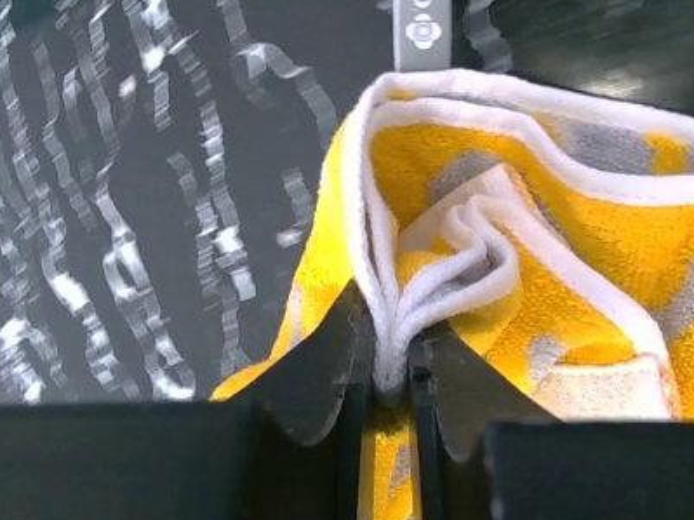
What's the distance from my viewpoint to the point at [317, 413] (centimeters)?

8.0 centimeters

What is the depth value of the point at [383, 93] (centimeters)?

15.3 centimeters

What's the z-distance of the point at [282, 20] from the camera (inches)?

7.9 inches

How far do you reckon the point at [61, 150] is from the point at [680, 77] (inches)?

10.0 inches

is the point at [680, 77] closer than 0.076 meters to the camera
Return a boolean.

False

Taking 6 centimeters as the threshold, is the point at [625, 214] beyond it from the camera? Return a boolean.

True

